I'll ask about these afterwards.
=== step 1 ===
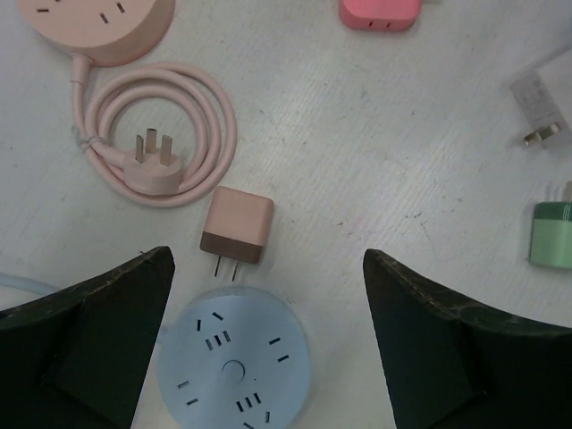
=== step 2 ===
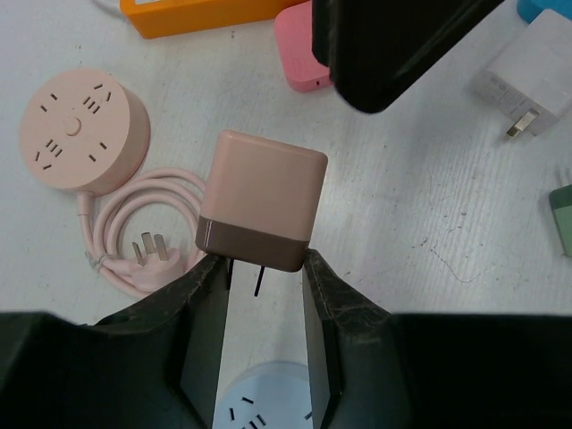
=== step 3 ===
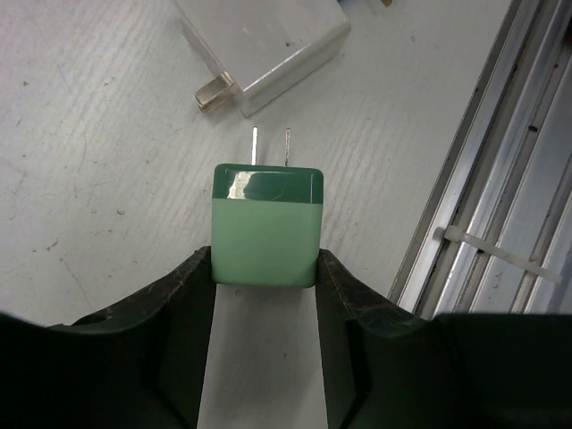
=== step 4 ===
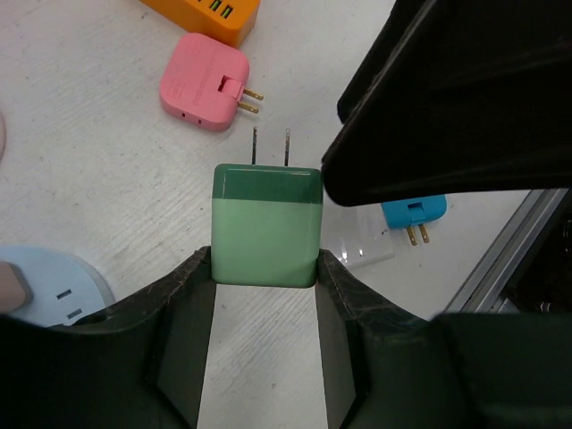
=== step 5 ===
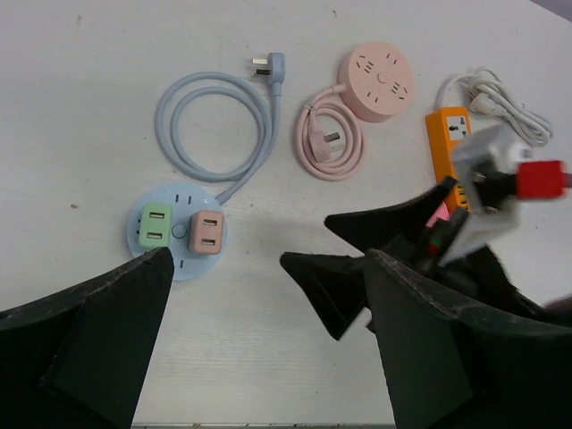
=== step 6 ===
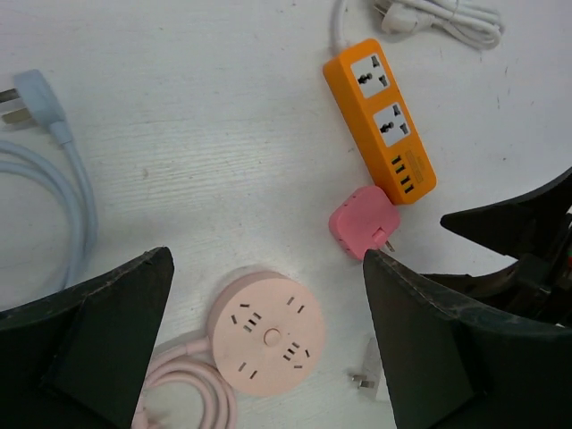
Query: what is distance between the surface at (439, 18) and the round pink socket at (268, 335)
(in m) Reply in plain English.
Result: Taking depth into account, the surface at (439, 18) and the round pink socket at (268, 335) are 0.362 m apart.
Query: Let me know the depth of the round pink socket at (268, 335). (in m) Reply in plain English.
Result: The picture puts the round pink socket at (268, 335) at a depth of 0.292 m.
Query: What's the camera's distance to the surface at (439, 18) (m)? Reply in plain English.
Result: The camera sees the surface at (439, 18) at a depth of 0.364 m.
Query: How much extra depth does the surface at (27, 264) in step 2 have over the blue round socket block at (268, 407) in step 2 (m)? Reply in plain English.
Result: With the blue round socket block at (268, 407) in step 2 set to zero depth, the surface at (27, 264) in step 2 sits at 0.079 m.
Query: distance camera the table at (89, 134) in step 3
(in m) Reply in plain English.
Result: The picture puts the table at (89, 134) in step 3 at a depth of 0.161 m.
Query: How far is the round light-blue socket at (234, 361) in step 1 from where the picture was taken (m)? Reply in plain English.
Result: Along the camera's viewing axis, the round light-blue socket at (234, 361) in step 1 is 0.227 m out.
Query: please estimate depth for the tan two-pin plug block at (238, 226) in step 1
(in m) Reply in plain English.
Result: Relative to the camera, the tan two-pin plug block at (238, 226) in step 1 sits at a depth of 0.230 m.
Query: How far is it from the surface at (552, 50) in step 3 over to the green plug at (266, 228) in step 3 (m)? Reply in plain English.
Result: From the surface at (552, 50) in step 3 to the green plug at (266, 228) in step 3 it is 0.194 m.
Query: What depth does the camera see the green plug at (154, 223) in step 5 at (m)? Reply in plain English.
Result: The range from the camera to the green plug at (154, 223) in step 5 is 0.309 m.
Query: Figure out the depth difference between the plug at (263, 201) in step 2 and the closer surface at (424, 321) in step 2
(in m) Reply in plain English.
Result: Behind the surface at (424, 321) in step 2, at a greater camera distance, sits the plug at (263, 201) in step 2, by 0.088 m.
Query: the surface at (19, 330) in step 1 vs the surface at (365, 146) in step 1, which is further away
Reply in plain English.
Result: Between the surface at (19, 330) in step 1 and the surface at (365, 146) in step 1, the more distant from the lens is the surface at (365, 146) in step 1.
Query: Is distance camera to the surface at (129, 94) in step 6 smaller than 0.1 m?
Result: no
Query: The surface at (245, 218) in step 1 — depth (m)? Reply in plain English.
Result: Measured from the camera, the surface at (245, 218) in step 1 is 0.230 m away.
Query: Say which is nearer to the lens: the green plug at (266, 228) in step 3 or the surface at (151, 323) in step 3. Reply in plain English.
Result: For the green plug at (266, 228) in step 3 versus the surface at (151, 323) in step 3, closer to the camera is the surface at (151, 323) in step 3.
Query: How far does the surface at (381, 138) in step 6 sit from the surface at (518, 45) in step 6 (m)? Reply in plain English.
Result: The surface at (381, 138) in step 6 lies at a distance from the surface at (518, 45) in step 6 of about 0.277 m.
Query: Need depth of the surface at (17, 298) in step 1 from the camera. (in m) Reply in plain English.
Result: The distance from the camera to the surface at (17, 298) in step 1 is 0.253 m.
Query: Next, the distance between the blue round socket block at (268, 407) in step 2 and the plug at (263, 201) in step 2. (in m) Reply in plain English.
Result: Between the blue round socket block at (268, 407) in step 2 and the plug at (263, 201) in step 2, the distance is 0.158 m.
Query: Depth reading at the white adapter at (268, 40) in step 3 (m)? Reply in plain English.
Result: From the lens, the white adapter at (268, 40) in step 3 is about 0.142 m away.
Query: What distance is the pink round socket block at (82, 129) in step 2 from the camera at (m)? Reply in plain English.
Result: The depth of the pink round socket block at (82, 129) in step 2 is 0.274 m.
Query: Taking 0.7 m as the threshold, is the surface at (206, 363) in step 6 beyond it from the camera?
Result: no
